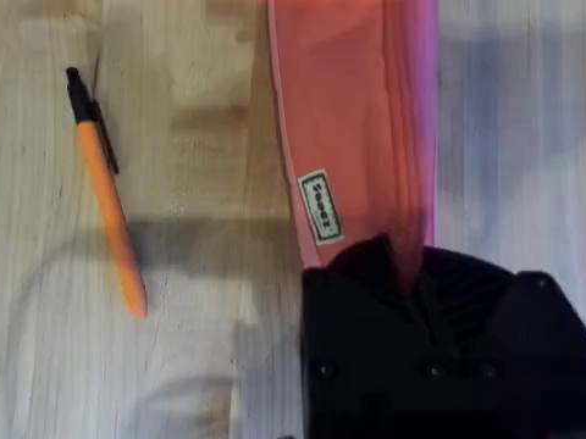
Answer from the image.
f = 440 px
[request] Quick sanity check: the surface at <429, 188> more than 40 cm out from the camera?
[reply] no
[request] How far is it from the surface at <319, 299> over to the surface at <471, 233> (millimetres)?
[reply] 164 mm
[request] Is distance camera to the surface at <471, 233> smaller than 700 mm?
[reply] yes
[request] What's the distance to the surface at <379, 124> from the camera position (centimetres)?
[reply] 18.6 cm
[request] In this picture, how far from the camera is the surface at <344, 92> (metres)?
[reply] 0.194 m
